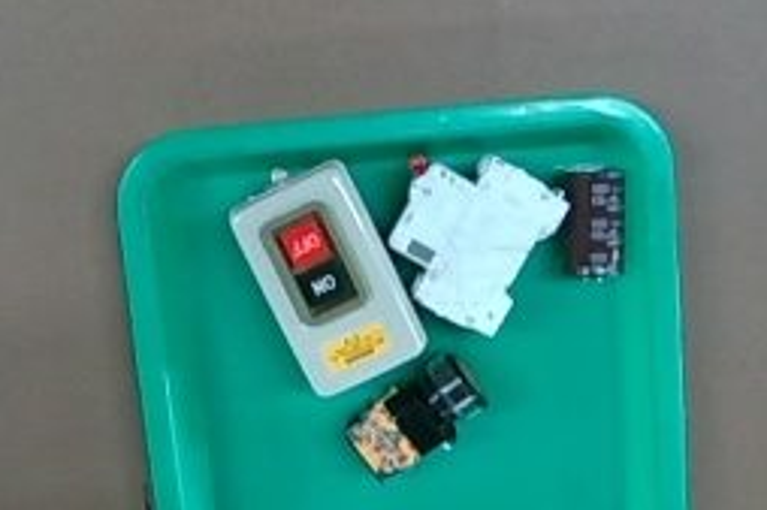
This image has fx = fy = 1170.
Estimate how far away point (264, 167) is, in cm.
56.8
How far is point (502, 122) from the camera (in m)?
0.557
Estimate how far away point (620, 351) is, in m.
0.593
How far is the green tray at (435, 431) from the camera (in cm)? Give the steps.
True size ≈ 26.5 cm
Edges: (149, 458), (685, 409)
Size in pixels = √((685 - 149)² + (458 - 409)²) = 538 px
Depth = focal length · true size / size in pixels = 1170 · 26.5 / 538 = 57.6 cm
